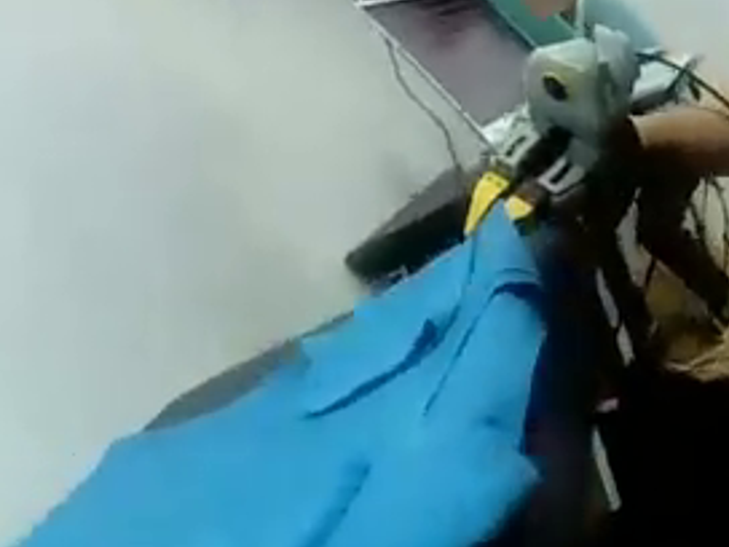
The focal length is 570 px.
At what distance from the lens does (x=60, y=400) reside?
73.7cm

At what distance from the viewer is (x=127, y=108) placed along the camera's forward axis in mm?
1128

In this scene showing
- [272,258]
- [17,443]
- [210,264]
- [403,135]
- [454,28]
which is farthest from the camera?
[403,135]

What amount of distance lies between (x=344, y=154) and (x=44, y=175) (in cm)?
106.7

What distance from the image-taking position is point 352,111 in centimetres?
203.5

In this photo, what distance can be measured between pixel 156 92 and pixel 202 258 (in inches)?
17.63

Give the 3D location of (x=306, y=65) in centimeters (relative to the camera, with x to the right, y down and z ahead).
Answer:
(-16.3, -74.1, 191.9)

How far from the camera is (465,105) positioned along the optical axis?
666 mm

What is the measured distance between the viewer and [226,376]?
0.84 m

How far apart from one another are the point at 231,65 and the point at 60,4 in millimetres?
530

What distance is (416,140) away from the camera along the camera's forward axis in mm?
2447

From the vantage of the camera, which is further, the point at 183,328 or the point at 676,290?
the point at 676,290

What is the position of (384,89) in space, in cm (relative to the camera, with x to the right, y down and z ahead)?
(12.2, -81.2, 242.9)

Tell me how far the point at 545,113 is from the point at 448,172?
193.0cm

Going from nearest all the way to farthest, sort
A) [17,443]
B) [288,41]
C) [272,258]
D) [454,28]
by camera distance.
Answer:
[17,443]
[454,28]
[272,258]
[288,41]

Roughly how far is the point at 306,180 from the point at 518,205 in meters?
1.20

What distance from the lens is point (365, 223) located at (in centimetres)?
172.5

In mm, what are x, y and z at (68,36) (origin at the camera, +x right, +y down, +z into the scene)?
(-611, -579, 1088)

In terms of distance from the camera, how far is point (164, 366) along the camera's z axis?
926 mm

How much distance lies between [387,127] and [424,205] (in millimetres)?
668

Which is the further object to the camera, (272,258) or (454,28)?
(272,258)

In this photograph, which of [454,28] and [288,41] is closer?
[454,28]

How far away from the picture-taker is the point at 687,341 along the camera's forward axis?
5.345 feet
